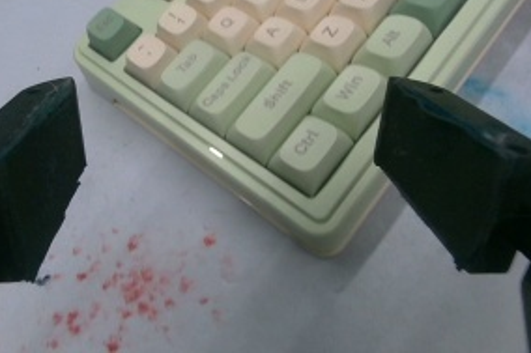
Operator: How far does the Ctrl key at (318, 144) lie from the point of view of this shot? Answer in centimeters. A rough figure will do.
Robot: 12 cm
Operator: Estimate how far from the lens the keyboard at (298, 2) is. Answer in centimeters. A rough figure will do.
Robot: 15 cm
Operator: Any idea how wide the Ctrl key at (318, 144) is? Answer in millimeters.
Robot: 17 mm
